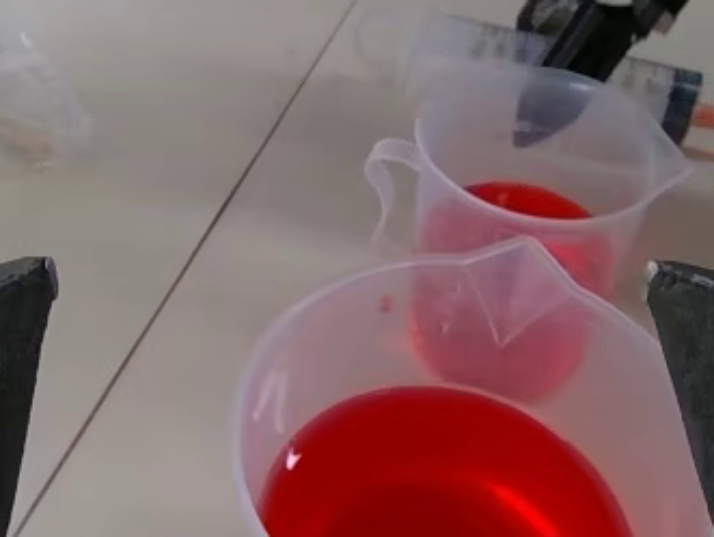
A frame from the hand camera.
Pixel (35,533) lies at roughly 255 millimetres from the camera.
Seen from the camera, pixel (421,152) lies at a depth of 268 millimetres.
In camera coordinates, pixel (331,104) has a depth of 410 millimetres.
